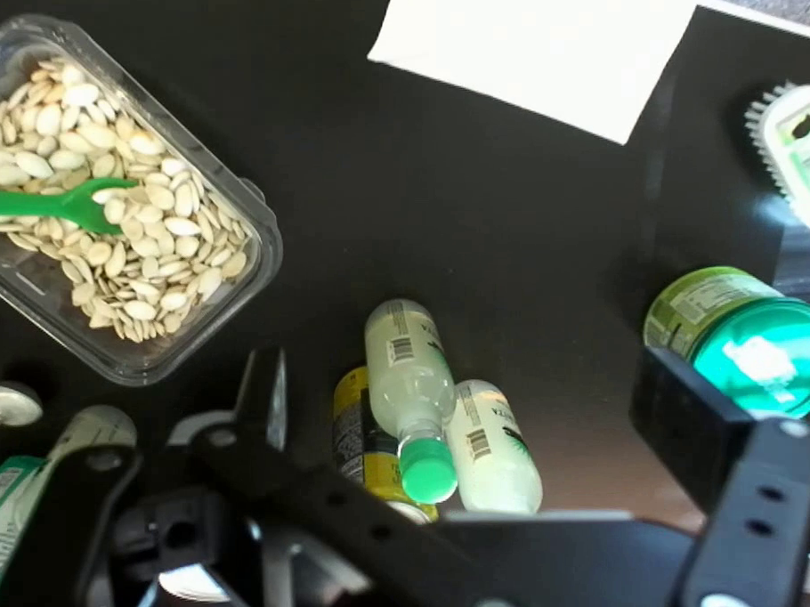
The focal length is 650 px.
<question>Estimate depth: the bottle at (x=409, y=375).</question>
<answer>34.9 centimeters</answer>
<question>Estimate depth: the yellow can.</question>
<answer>37.0 centimeters</answer>
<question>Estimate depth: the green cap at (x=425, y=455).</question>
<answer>29.6 centimeters</answer>
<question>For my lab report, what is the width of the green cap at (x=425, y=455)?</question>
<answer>2.3 centimeters</answer>
